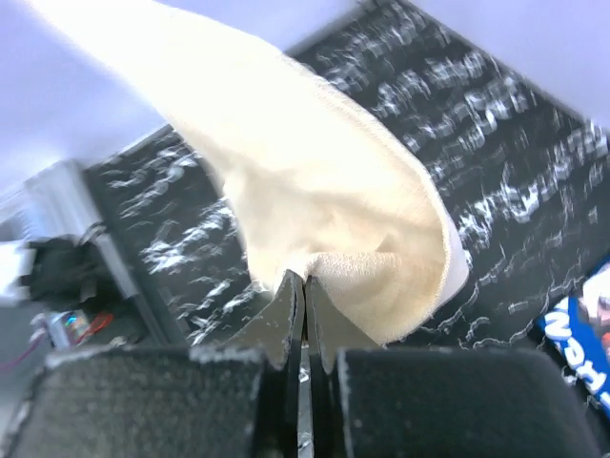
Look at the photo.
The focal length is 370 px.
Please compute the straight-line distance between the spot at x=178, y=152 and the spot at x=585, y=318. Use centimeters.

66.8 cm

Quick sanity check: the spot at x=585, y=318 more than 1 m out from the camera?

no

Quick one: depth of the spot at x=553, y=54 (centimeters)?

57.6 cm

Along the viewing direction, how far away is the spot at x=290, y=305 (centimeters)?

10.6 cm

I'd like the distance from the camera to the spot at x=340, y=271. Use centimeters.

14.6 cm

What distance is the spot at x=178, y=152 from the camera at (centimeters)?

68.3 cm

